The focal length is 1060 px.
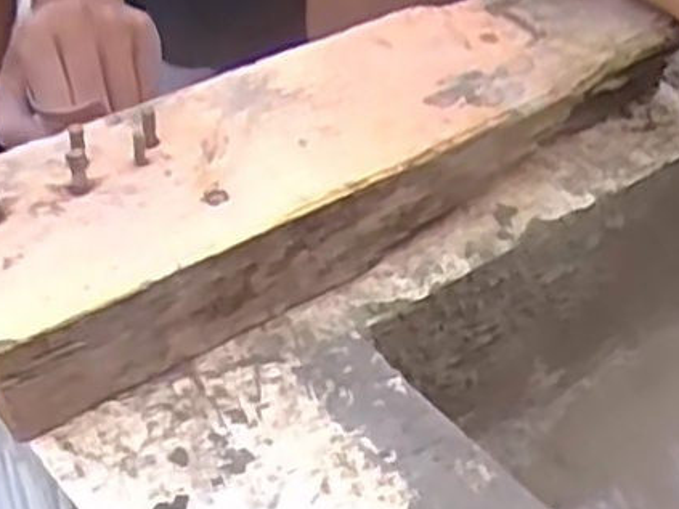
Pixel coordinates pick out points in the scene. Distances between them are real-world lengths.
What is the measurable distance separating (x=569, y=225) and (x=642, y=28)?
0.15 meters

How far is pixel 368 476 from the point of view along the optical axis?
1.544ft

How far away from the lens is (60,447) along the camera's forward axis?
1.529 feet

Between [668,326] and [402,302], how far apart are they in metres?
0.40

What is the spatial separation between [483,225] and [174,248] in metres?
0.22

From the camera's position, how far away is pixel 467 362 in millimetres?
654

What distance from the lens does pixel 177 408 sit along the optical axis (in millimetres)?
490

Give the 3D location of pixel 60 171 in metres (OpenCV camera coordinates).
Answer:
(-0.138, -0.041, 0.526)

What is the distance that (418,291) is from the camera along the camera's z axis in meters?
0.57

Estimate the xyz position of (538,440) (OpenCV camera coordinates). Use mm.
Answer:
(149, 140, 790)

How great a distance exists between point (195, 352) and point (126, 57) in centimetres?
29.9

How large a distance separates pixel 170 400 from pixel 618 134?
0.38 meters

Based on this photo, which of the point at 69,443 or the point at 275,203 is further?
the point at 275,203

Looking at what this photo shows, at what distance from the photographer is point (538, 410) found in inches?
31.55

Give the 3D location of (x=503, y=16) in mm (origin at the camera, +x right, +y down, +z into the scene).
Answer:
(108, -156, 715)

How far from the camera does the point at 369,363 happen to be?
0.52 meters

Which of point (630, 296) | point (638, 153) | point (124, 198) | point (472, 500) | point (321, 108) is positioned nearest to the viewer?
point (472, 500)

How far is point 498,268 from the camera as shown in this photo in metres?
0.61

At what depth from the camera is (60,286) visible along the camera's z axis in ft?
1.53

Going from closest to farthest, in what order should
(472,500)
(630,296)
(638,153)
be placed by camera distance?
(472,500)
(638,153)
(630,296)

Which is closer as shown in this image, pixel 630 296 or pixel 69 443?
pixel 69 443

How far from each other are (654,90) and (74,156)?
0.42 m

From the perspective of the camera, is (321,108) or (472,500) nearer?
(472,500)
